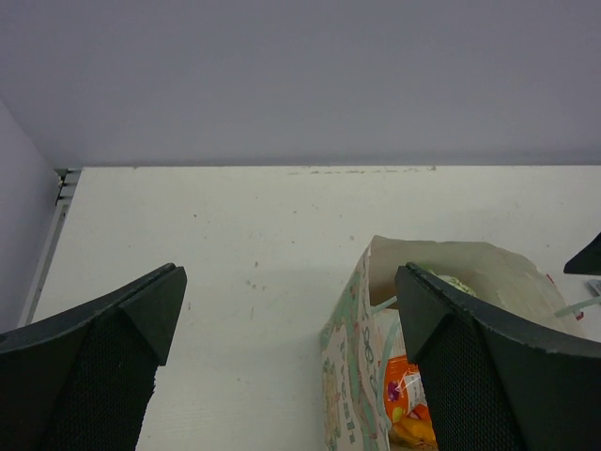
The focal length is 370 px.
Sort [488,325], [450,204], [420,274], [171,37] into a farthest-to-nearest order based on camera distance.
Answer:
1. [450,204]
2. [171,37]
3. [420,274]
4. [488,325]

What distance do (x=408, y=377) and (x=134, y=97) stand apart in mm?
528

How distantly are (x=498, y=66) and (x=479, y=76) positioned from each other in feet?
0.093

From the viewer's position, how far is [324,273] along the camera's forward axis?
22.53 inches

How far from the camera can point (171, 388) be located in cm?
46.7

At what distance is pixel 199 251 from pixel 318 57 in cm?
34.0

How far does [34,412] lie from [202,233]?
537 mm

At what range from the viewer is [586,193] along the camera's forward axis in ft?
2.325

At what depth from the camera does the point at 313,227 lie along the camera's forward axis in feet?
2.024

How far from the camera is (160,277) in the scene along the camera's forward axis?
133mm

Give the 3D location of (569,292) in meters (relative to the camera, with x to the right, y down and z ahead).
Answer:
(0.425, 0.104, 0.585)

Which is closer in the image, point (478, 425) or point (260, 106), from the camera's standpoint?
point (478, 425)

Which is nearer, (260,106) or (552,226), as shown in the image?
(260,106)

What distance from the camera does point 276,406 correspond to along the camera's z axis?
1.524 ft

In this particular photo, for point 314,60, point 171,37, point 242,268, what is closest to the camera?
point 171,37

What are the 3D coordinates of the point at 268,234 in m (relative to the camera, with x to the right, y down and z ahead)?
(-0.063, 0.010, 0.603)

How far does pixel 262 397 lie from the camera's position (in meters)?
0.469

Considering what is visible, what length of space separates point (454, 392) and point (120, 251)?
0.575m

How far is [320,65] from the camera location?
528mm

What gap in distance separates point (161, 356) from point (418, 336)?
8.7 cm

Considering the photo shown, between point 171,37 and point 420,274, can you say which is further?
point 171,37

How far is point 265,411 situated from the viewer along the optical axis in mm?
461

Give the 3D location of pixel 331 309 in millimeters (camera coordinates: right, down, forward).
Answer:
(36, 119, 540)
